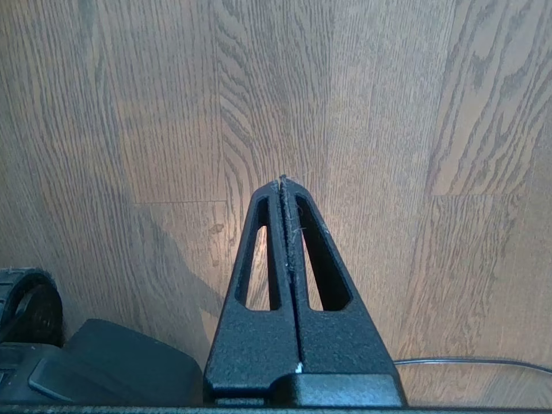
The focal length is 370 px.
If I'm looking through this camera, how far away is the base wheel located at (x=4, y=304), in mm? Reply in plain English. Looking through the camera, the base wheel located at (x=4, y=304) is about 404mm away.
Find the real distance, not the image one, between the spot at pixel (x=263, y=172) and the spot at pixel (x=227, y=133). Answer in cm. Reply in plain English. The straight-line distance between the spot at pixel (x=263, y=172) and the spot at pixel (x=227, y=133) is 6cm.
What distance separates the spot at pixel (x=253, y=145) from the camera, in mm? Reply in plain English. The spot at pixel (x=253, y=145) appears at a camera distance of 443mm.
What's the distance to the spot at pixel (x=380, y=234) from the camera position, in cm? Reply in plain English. The spot at pixel (x=380, y=234) sits 49cm from the camera.
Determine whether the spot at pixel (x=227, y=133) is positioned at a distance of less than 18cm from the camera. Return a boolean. false
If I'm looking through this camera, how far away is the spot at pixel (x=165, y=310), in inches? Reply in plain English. The spot at pixel (x=165, y=310) sits 21in from the camera.
